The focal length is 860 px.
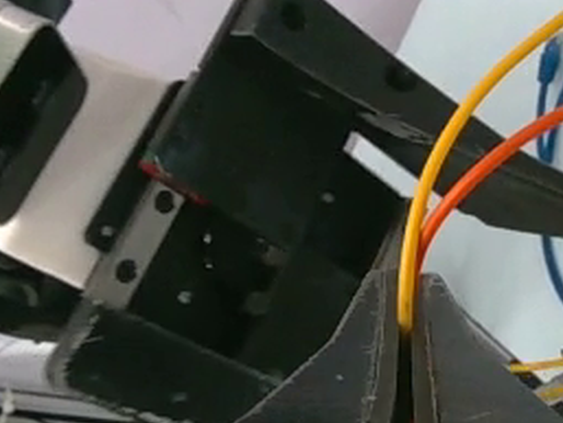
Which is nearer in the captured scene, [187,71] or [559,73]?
[559,73]

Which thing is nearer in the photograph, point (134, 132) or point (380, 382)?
point (380, 382)

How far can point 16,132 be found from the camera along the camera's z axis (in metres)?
0.19

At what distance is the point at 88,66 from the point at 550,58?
1.579 feet

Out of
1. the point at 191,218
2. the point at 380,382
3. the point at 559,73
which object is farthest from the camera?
the point at 559,73

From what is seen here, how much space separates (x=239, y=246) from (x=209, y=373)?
31 millimetres

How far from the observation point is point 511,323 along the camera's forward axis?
1.969 ft

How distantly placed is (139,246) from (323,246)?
50 millimetres

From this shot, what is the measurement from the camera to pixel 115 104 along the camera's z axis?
21.3 cm

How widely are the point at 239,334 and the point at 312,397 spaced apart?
12.1cm

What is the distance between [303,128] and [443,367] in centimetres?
13.3

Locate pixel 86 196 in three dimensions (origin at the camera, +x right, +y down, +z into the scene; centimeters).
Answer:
(-4.5, -0.4, 21.1)

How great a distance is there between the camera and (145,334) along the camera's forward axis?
200 millimetres

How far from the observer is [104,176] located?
21.1cm

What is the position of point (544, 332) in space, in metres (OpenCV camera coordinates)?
(0.179, 0.083, 0.568)

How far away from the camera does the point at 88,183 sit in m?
0.21

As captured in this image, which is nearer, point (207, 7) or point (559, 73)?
point (559, 73)

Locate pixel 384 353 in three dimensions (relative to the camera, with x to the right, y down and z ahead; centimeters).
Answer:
(1.2, 1.7, 10.1)

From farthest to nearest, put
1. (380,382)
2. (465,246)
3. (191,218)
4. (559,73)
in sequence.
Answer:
(465,246) → (559,73) → (191,218) → (380,382)

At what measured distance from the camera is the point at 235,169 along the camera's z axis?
0.701ft

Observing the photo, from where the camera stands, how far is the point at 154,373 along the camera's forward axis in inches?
7.91

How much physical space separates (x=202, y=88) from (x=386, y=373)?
130 millimetres

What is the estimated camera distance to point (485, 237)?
646 mm
